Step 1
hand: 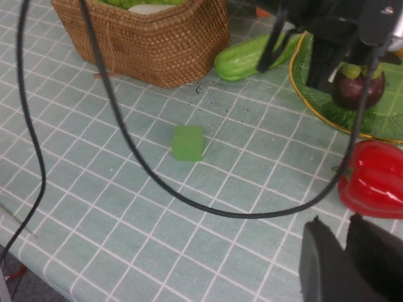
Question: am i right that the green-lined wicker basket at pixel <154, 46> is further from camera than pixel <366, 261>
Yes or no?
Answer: yes

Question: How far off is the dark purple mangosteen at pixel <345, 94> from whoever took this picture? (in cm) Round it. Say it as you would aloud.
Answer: forty-seven centimetres

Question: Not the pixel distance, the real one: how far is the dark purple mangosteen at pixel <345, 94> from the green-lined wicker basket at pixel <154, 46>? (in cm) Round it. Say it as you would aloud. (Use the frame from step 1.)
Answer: twenty-five centimetres

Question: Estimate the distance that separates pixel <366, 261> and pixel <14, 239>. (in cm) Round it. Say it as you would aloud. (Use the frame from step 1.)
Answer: fifty centimetres

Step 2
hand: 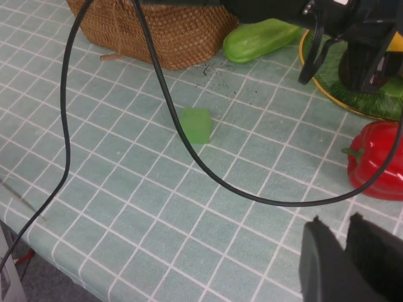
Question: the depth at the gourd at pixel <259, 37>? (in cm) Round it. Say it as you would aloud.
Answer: fifty-four centimetres

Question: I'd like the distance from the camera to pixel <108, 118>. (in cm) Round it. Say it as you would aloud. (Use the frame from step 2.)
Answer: fifty-seven centimetres

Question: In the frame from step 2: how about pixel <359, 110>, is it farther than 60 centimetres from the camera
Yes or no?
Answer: no

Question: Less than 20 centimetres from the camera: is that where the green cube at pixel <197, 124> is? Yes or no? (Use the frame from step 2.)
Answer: no

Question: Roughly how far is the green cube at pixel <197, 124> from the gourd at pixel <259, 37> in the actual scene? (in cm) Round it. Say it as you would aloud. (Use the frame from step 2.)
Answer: sixteen centimetres

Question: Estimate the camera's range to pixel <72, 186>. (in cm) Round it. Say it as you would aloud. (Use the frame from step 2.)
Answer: fifty-one centimetres

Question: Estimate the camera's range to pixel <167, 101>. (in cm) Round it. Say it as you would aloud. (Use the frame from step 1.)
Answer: fifty-eight centimetres

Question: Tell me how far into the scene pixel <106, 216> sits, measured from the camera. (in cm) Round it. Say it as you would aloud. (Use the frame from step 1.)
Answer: forty-nine centimetres

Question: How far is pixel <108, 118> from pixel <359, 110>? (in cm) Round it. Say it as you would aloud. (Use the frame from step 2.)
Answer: thirty-five centimetres

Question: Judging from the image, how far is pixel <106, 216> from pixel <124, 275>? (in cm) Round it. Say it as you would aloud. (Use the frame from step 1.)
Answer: nine centimetres

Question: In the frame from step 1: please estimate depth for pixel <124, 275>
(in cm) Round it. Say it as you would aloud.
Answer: forty-four centimetres

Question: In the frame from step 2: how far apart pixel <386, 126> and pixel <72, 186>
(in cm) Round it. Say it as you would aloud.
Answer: thirty-nine centimetres

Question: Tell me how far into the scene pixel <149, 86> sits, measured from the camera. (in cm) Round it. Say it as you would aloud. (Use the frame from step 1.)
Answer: sixty-one centimetres

